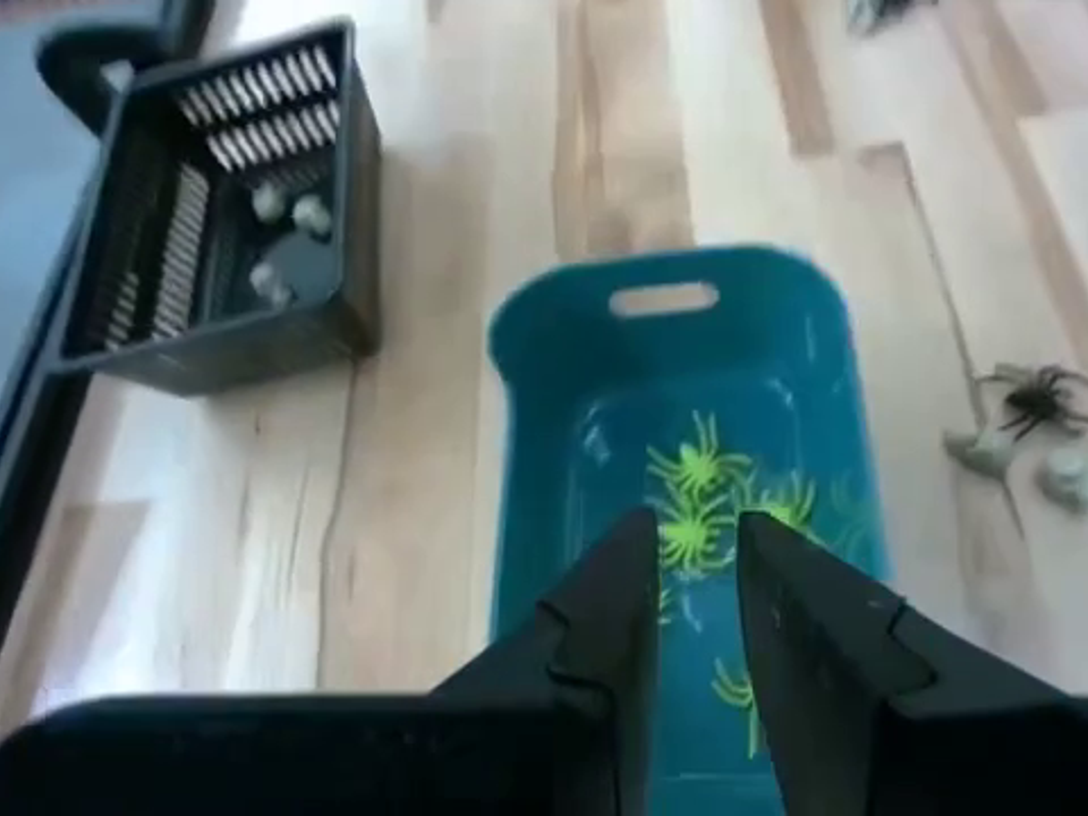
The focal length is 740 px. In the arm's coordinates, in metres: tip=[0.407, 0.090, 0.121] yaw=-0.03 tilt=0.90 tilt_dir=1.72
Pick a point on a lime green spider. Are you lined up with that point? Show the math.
Lime green spider: at (708, 468)
Going straight down, the gripper lands at: (760, 688)
Offset right in the image ~ -0.010 m
Offset up in the image ~ 0.067 m
Image right, in the arm's axes = (cos(yaw), sin(yaw)) = (cos(-0.03), sin(-0.03)) = (1.000, -0.030)
Image up, in the arm's axes = (-sin(yaw), cos(yaw)) = (0.030, 1.000)
Move = offset right * image right + offset up * image up = -0.010 * (1.000, -0.030) + 0.067 * (0.030, 1.000) = (-0.008, 0.067) m
New position = tip + move = (0.407, 0.090) + (-0.008, 0.067) = (0.399, 0.157) m
Length of the move = sqrt((-0.008)**2 + 0.067**2) = 0.067 m
Lined up (within 0.02 m)? 0.067 >= 0.02, so no
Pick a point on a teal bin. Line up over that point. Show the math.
Teal bin: at (674, 359)
Going straight down, the gripper lands at: (760, 688)
Offset right in the image ~ -0.018 m
Offset up in the image ~ 0.103 m
Image right, in the arm's axes = (cos(yaw), sin(yaw)) = (cos(-0.03), sin(-0.03)) = (1.000, -0.030)
Image up, in the arm's axes = (-sin(yaw), cos(yaw)) = (0.030, 1.000)
Move = offset right * image right + offset up * image up = -0.018 * (1.000, -0.030) + 0.103 * (0.030, 1.000) = (-0.015, 0.104) m
New position = tip + move = (0.407, 0.090) + (-0.015, 0.104) = (0.392, 0.194) m
Length of the move = sqrt((-0.015)**2 + 0.104**2) = 0.105 m
Lined up to begin with (within 0.02 m)? 0.105 >= 0.02, so no
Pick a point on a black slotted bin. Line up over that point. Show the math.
Black slotted bin: at (241, 123)
Going straight down, the gripper lands at: (760, 688)
Offset right in the image ~ -0.215 m
Offset up in the image ~ 0.250 m
Image right, in the arm's axes = (cos(yaw), sin(yaw)) = (cos(-0.03), sin(-0.03)) = (1.000, -0.030)
Image up, in the arm's axes = (-sin(yaw), cos(yaw)) = (0.030, 1.000)
Move = offset right * image right + offset up * image up = -0.215 * (1.000, -0.030) + 0.250 * (0.030, 1.000) = (-0.207, 0.256) m
New position = tip + move = (0.407, 0.090) + (-0.207, 0.256) = (0.200, 0.346) m
Length of the move = sqrt((-0.207)**2 + 0.256**2) = 0.329 m
Lined up to begin with (within 0.02 m)? 0.329 >= 0.02, so no
